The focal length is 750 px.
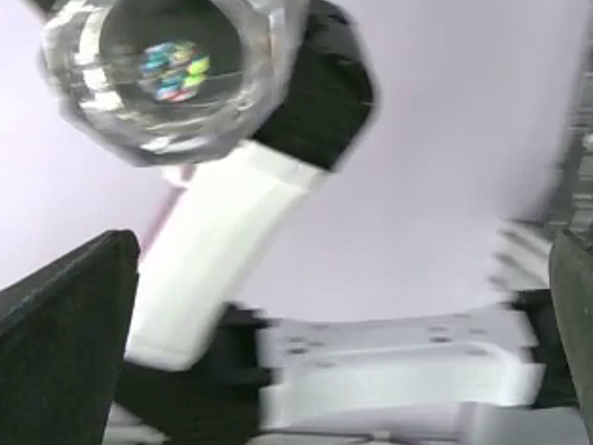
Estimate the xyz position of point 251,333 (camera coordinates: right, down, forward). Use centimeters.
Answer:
(-3.0, 7.7, 53.6)

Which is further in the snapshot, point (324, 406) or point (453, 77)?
point (453, 77)

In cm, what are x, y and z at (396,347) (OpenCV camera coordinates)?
(7.0, 8.6, 52.4)

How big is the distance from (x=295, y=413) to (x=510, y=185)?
0.47m

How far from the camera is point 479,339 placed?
0.52 meters

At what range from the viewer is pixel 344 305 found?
2.891ft

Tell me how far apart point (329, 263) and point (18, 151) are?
0.35m

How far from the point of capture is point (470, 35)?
0.81 m

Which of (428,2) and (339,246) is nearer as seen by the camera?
(428,2)

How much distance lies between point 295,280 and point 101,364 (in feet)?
2.38

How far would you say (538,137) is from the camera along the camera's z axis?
856 mm

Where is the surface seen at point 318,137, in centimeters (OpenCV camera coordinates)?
(1.1, -4.3, 37.5)

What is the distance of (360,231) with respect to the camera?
0.86 meters

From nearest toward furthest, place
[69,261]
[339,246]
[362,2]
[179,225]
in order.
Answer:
[69,261], [179,225], [362,2], [339,246]

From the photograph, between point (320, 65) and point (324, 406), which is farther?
point (324, 406)

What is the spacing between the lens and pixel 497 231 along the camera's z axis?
2.923 feet

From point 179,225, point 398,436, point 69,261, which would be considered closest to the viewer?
point 69,261

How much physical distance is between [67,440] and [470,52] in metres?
0.77

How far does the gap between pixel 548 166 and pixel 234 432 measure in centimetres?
52.0

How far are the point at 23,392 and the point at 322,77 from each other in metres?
0.27

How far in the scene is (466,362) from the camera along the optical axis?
1.689ft

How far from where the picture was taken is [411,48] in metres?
0.80

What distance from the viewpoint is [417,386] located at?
524 millimetres
